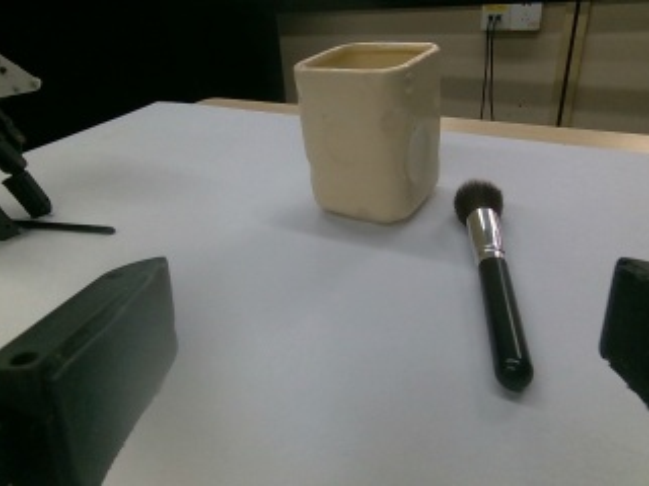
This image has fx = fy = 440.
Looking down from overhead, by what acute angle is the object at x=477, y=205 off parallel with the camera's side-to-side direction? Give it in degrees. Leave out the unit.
77

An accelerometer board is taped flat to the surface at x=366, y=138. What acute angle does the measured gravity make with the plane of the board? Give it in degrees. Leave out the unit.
1

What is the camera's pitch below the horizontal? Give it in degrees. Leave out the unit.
33

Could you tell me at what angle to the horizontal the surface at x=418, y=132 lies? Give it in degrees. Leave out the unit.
90

